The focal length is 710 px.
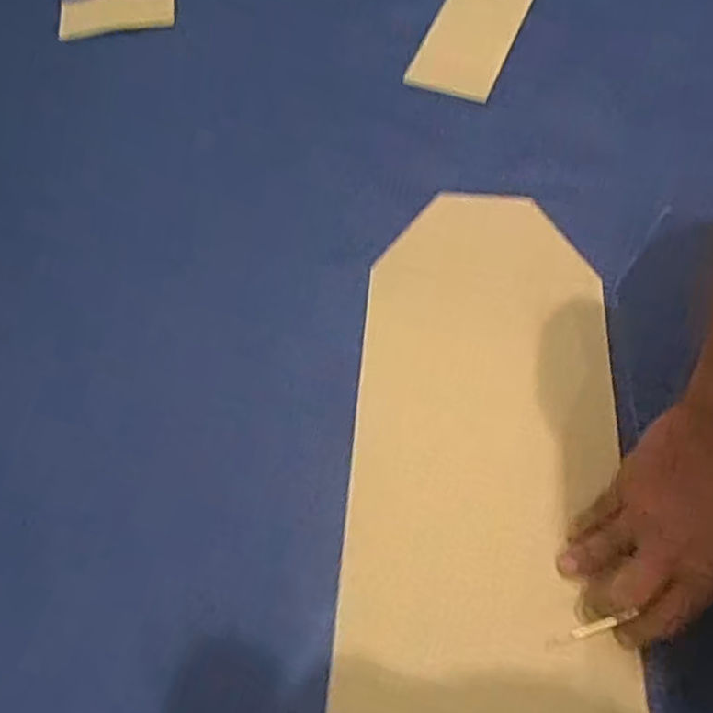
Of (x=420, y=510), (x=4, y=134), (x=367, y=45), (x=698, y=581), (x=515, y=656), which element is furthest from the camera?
(x=367, y=45)

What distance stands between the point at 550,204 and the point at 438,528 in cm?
31.2

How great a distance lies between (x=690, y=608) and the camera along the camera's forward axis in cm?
38.1

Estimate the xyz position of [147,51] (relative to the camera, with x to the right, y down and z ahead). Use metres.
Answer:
(-0.212, -0.309, 0.718)

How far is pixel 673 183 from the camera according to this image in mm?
589

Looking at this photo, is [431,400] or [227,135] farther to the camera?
[227,135]

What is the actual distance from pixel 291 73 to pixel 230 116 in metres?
0.08

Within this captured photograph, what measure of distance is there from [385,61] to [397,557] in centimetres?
49.5

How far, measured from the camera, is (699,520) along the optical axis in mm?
370

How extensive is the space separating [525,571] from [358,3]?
23.24 inches

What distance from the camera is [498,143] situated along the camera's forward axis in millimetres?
657

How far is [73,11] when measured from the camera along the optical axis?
2.355 ft

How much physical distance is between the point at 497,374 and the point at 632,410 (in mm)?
109

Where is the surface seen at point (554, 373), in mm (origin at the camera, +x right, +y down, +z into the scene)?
(142, 12, 513)

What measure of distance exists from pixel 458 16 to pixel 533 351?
1.185 feet

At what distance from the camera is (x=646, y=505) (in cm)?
38.5

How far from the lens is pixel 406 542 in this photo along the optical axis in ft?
1.52

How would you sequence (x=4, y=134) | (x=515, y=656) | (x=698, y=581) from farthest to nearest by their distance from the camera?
1. (x=4, y=134)
2. (x=515, y=656)
3. (x=698, y=581)

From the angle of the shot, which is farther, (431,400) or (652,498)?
(431,400)

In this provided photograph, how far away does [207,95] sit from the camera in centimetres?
71.2

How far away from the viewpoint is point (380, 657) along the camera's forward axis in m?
0.42

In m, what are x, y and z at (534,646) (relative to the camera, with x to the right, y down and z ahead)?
(0.105, 0.171, 0.427)

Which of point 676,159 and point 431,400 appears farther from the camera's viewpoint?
point 676,159
